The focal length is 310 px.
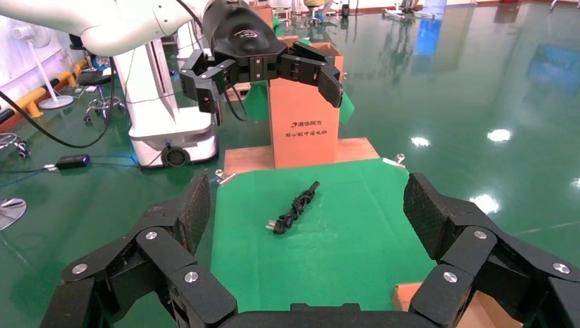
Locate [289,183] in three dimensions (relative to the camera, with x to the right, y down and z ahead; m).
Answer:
(-0.002, 0.059, 0.895)

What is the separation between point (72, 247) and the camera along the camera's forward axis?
4.726 feet

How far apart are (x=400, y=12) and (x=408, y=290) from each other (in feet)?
15.952

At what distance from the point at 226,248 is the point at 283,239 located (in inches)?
5.22

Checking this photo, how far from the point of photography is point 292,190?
2.841 ft

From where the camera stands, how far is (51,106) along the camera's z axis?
278.9 cm

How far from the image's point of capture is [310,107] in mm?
1481

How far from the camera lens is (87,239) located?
1.480m

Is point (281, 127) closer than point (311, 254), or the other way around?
point (311, 254)

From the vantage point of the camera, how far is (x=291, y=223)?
0.753 m

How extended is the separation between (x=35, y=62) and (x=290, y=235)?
3485 mm

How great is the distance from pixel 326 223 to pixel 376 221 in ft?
0.412

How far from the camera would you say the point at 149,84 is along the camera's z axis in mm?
1642

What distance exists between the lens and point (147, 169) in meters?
1.943

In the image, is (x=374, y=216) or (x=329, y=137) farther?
(x=329, y=137)

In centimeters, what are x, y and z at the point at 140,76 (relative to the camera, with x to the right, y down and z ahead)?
(-78.9, -46.4, 161.1)

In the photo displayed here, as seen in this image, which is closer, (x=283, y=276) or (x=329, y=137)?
(x=283, y=276)

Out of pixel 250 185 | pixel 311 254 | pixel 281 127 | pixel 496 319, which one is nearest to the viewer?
pixel 496 319

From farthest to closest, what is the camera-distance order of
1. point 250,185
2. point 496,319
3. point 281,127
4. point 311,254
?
point 281,127, point 250,185, point 311,254, point 496,319

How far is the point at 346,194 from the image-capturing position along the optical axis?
851 mm

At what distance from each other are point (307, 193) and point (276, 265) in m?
0.237

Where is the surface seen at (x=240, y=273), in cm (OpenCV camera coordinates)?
(-10.5, 23.2, 64.2)

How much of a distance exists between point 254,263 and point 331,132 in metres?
1.024
